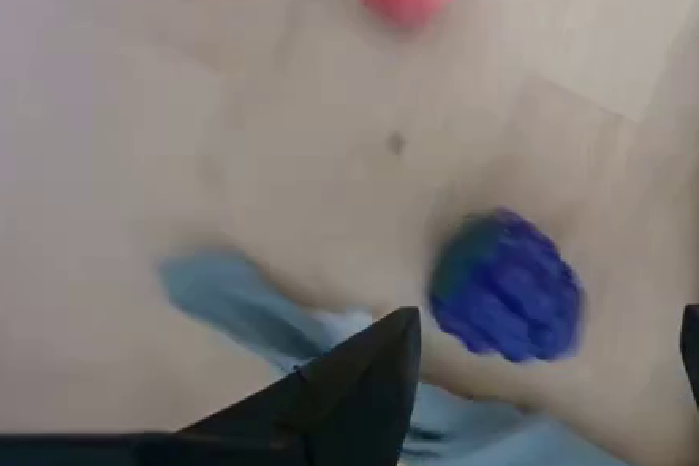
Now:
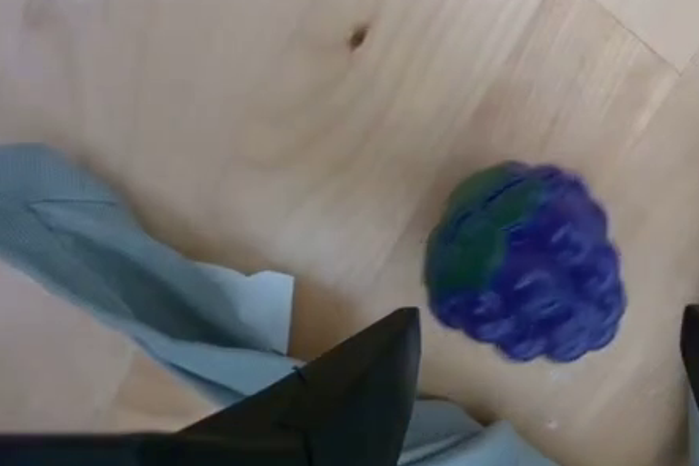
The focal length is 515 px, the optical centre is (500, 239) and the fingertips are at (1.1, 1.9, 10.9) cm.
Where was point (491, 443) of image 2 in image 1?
[533, 427]
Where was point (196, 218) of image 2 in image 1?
[306, 280]
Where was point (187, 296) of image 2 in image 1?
[304, 332]
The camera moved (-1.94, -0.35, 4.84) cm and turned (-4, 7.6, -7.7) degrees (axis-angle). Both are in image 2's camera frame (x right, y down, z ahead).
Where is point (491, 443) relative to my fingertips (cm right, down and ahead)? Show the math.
In image 1: (533, 427)
Lens distortion: small
Without the rotation = (533, 427) rotated by (4, -7.6, 7.7) degrees = (442, 386)
Shift in y = 386 - 443 = -57 px
Pixels from centre = 386 - 239 = 147 px
Depth = (focal length × move down - pixels from centre × move ahead) / shift = (515 × (-0.35) - 147 × 4.84) / (-57) = (-180.25 - 711.48) / (-57) = -891.73 / (-57) = 15.6 cm
Right of the camera = (x - centre x) × depth / focal length = (491 - 500) × 15.6 / 515 = -0.3 cm
Down from the camera = (y - centre y) × depth / focal length = (443 - 239) × 15.6 / 515 = 6.2 cm
Offset = (right, down, depth) - fingertips = (-0.3, 6.2, 15.6) - (1.1, 1.9, 10.9) = (-1.4, 4.3, 4.7) cm
Between the fingers? no
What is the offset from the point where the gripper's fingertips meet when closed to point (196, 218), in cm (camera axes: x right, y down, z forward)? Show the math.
In image 1: (306, 280)
Lens distortion: small
Without the rotation = (306, 280) rotated by (4, -7.6, 7.7) degrees = (222, 213)
Shift in x = 222 - 196 = 26 px
Pixels from centre = 222 - 500 = -278 px
Depth = (focal length × move right - pixels from centre × move ahead) / shift = (515 × (-1.94) - (-278) × 4.84) / 26 = (-999.1 - (-1345.52)) / 26 = 346.42 / 26 = 13.3 cm
Right of the camera = (x - centre x) × depth / focal length = (196 - 500) × 13.3 / 515 = -7.9 cm
Down from the camera = (y - centre y) × depth / focal length = (218 - 239) × 13.3 / 515 = -0.5 cm
Offset = (right, down, depth) - fingertips = (-7.9, -0.5, 13.3) - (1.1, 1.9, 10.9) = (-9.0, -2.4, 2.4) cm
Between the fingers? no
